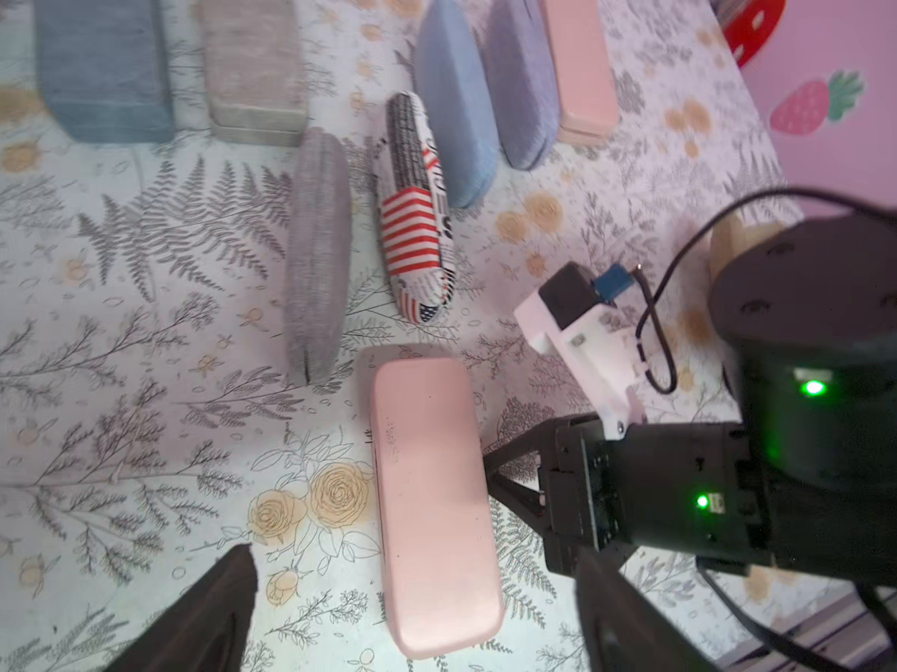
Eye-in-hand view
State the gripper-frame displacement from the fingertips to the blue-grey case at column 518, row 59. Roughly is fine.
Answer: Estimate: 3 in to the right, 6 in up and 12 in forward.
Left or right of the claw is the grey-blue case at column 99, row 40?
Answer: Left, I think.
From the camera, how far is the grey-blue case at column 99, row 40? Roughly is fine.
Answer: I'd say 9 in.
